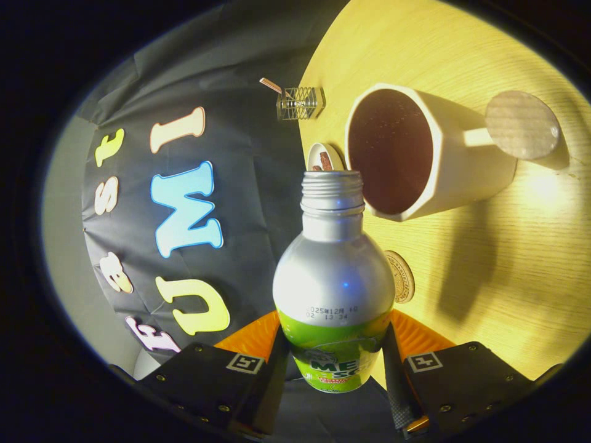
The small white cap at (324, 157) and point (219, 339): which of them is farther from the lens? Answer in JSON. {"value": "point (219, 339)"}
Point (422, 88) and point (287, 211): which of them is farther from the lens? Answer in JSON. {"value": "point (287, 211)"}
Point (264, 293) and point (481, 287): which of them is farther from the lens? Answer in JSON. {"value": "point (264, 293)"}
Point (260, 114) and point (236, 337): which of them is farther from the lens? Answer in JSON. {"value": "point (260, 114)"}
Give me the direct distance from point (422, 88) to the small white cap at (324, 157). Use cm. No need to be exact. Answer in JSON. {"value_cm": 29}
